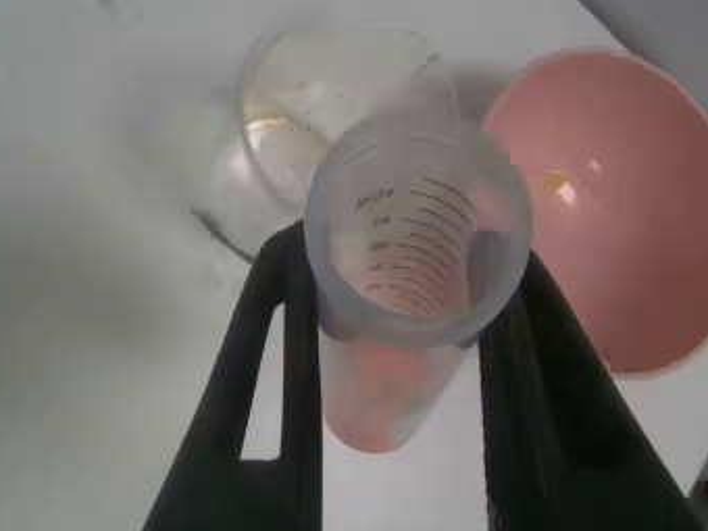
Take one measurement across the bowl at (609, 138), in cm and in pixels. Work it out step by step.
Physical span ≈ 14.6 cm
Edges: (568, 51), (694, 351)
Span in pixels = √((694 - 568)² + (351 - 51)²) = 325 px
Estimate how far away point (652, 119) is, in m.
0.331
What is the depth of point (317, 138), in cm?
33.4
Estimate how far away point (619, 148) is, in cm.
34.6
